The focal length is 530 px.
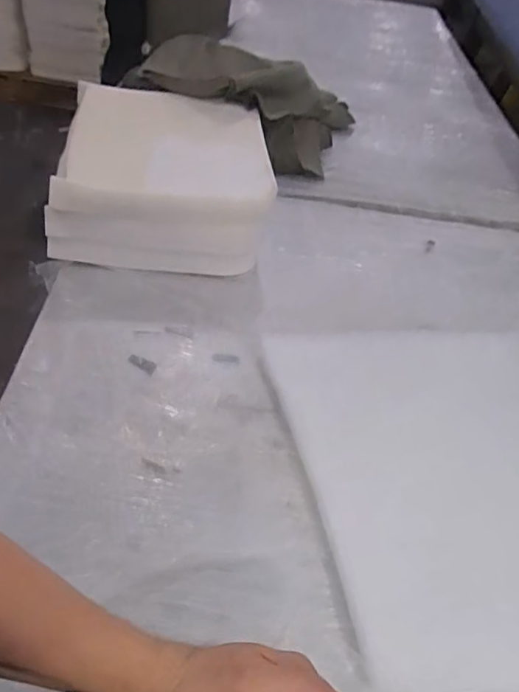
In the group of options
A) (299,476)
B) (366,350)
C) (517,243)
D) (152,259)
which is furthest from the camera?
(517,243)

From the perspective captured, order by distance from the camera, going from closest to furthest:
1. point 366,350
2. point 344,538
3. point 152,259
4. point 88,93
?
point 344,538
point 366,350
point 152,259
point 88,93

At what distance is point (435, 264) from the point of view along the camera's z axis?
126.0 cm

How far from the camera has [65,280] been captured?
1.01 m

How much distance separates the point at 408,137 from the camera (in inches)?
68.97

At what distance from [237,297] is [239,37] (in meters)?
1.63

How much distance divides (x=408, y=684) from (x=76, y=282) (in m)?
0.83

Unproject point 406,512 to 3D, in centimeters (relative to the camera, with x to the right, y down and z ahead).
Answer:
(18.8, 22.7, 75.0)

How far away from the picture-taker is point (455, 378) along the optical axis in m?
0.93

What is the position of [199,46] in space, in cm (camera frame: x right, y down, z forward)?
(-15.8, -69.2, 130.8)

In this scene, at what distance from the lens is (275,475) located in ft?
2.62

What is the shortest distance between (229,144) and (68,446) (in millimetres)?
695

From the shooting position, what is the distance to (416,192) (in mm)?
1508

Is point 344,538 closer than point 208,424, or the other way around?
point 344,538

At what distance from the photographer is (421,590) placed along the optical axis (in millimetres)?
690

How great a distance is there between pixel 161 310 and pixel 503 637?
27.98 inches

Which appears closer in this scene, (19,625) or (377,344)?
(19,625)

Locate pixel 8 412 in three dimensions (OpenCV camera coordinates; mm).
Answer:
(-395, 104, 770)

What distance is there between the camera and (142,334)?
94.7cm

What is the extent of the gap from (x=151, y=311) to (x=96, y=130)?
0.51 metres

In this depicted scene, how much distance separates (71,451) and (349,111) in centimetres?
143.1

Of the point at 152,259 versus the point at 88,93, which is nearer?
the point at 152,259

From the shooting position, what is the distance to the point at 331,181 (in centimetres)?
145.9
